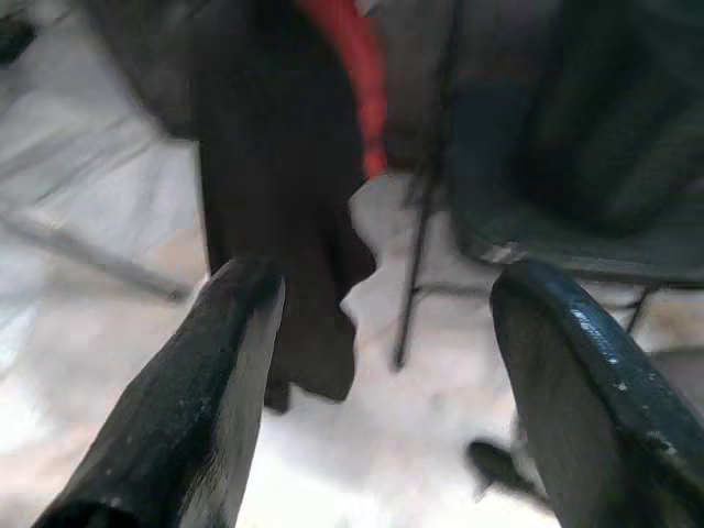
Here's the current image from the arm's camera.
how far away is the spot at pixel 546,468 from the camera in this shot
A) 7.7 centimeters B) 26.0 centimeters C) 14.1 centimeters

A

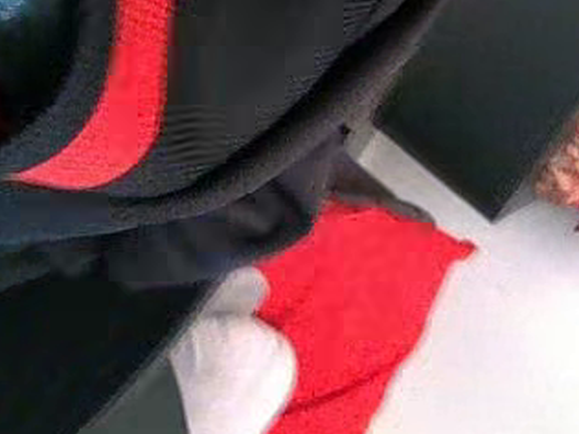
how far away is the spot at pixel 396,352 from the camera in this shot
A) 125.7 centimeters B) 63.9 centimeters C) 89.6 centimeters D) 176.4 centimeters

C

